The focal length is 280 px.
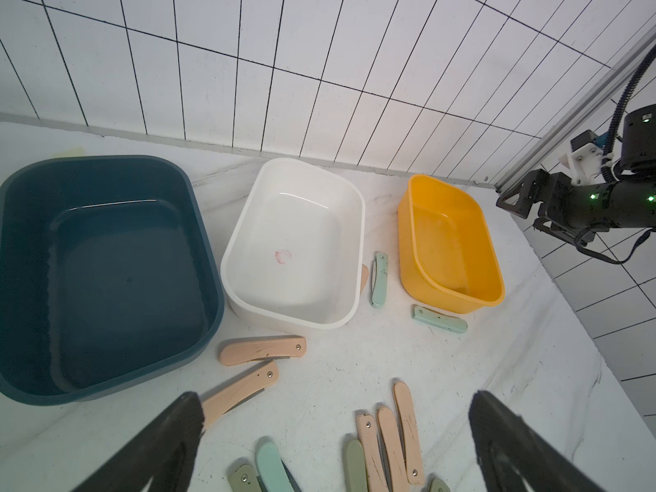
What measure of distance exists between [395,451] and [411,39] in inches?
21.44

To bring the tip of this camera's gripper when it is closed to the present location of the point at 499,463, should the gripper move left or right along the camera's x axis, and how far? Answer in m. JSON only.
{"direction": "right", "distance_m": 0.047}

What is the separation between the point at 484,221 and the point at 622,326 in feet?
1.217

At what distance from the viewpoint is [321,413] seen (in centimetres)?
31.2

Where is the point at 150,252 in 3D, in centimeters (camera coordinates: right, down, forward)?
(-21.7, 0.8, 33.8)

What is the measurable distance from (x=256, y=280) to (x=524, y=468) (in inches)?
13.19

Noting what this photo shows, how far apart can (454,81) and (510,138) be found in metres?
0.257

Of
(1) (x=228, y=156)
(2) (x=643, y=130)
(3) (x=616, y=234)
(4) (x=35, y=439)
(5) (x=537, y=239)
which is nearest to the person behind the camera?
(4) (x=35, y=439)

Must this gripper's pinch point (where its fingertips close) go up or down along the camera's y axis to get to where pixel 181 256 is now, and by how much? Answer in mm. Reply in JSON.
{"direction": "up", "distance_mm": 39}

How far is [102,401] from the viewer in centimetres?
25.7

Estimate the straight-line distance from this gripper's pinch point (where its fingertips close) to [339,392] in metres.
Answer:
0.262

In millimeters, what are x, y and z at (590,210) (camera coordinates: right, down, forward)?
(342, -44, 359)

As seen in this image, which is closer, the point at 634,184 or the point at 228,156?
the point at 634,184

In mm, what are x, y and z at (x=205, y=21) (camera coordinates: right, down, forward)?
(-163, -279, 369)

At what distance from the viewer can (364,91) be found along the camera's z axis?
0.495 meters

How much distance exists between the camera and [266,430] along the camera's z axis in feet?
0.941

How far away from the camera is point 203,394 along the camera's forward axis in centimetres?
28.5

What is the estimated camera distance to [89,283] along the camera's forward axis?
11.83 inches

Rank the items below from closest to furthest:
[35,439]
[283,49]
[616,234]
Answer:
[35,439] < [283,49] < [616,234]

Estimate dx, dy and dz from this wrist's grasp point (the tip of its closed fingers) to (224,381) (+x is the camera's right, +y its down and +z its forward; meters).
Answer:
(-0.111, 0.086, 0.202)

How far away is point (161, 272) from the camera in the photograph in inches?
13.01

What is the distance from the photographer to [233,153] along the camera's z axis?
0.500 metres

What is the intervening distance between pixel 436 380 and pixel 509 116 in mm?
561

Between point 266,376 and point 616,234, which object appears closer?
point 266,376

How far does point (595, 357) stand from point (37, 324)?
0.822 meters

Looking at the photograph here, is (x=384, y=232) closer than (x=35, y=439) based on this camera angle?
No

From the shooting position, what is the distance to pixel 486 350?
1.428ft
